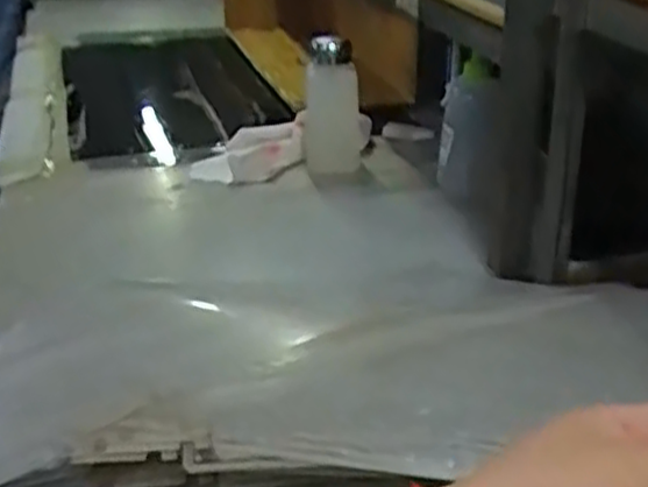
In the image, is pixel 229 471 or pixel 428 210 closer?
pixel 229 471

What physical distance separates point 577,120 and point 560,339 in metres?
0.156

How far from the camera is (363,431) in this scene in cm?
43.4

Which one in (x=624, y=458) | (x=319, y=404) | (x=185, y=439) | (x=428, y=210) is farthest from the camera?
(x=428, y=210)

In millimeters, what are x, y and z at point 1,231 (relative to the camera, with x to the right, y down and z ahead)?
(-278, -11, 764)

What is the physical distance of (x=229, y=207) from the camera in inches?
33.32

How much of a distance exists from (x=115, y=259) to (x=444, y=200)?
314 mm

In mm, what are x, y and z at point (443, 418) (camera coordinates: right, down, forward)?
(60, 88, 434)

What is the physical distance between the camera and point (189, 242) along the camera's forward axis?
2.797 feet

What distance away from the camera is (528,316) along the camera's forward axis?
0.501 m

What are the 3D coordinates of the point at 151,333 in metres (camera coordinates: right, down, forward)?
(-0.096, 0.050, 0.489)

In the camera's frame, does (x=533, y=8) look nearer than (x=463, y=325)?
No

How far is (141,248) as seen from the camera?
836 mm

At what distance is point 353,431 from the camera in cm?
43.4

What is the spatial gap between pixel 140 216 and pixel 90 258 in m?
0.063

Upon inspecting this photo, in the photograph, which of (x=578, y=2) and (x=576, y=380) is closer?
(x=576, y=380)

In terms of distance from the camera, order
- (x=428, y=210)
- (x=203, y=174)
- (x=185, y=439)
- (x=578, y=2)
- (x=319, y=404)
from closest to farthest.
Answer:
(x=185, y=439) → (x=319, y=404) → (x=578, y=2) → (x=428, y=210) → (x=203, y=174)

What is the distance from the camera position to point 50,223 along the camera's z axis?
79.2 cm

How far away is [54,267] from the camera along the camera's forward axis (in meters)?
0.777

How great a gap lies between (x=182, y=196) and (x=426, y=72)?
1.281 ft

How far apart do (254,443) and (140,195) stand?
1.575 feet

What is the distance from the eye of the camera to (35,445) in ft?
1.330

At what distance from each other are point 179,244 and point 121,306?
34.9 cm
